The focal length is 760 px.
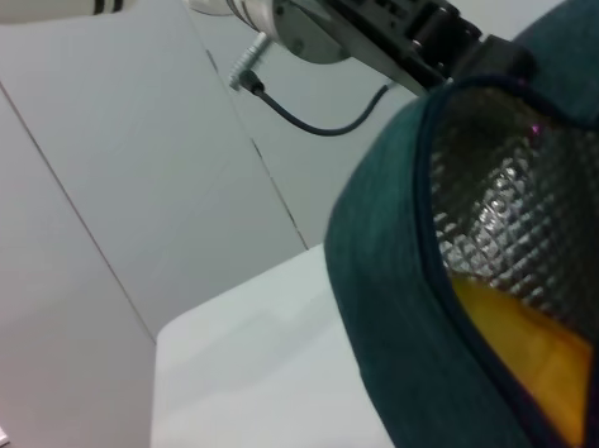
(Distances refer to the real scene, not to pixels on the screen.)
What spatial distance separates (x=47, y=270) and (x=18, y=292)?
0.071 meters

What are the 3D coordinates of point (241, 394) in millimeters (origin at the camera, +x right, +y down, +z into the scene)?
(-41, 119, 543)

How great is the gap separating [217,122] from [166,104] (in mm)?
96

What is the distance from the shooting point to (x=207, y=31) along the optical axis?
1363 mm

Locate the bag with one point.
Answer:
(413, 311)

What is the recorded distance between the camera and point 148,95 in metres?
1.391

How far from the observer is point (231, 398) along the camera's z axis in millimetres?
544

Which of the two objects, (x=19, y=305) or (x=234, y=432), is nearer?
(x=234, y=432)

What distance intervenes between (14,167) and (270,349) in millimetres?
980

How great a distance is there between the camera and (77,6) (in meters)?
0.479

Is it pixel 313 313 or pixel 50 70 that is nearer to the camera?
pixel 313 313

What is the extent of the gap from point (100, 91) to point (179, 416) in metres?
0.949

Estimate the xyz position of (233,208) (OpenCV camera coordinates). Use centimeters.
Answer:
(-12.7, -3.1, 148.1)

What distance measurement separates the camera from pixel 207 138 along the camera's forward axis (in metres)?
1.428

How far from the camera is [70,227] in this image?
4.782 ft

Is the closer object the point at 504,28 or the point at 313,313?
the point at 313,313

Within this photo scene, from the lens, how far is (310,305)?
63.1 cm

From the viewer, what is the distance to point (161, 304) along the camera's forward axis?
5.030ft
